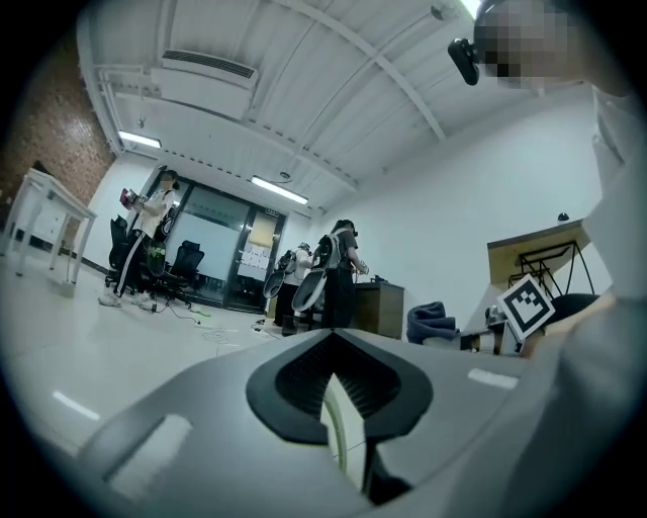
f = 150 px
Am I right that the surface at x=330, y=151 is closer to the camera than the surface at x=401, y=133, or not? Return a boolean. False
In terms of distance from the camera, by what margin does the surface at x=392, y=165 exceed the surface at x=319, y=127? Answer in a sentence. Seen from the camera, the surface at x=392, y=165 lies further off than the surface at x=319, y=127 by about 0.33 meters.
At what distance from the camera does the surface at x=265, y=185 appear? Answer in a sentence. From where the picture was taken, the surface at x=265, y=185 is about 2.68 meters away.
What's the range from the camera to the surface at x=397, y=180? Answer in a sentence. Along the camera's viewing axis, the surface at x=397, y=180 is 2.15 meters out.
Give the depth of the surface at x=319, y=310 relative to the camera. Answer in a sentence. The surface at x=319, y=310 has a depth from the camera of 2.38 meters.
